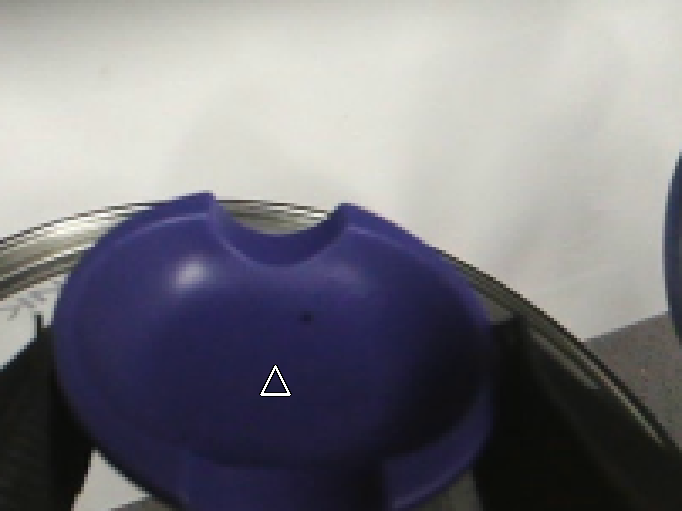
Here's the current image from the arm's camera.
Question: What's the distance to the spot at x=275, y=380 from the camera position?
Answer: 11 cm.

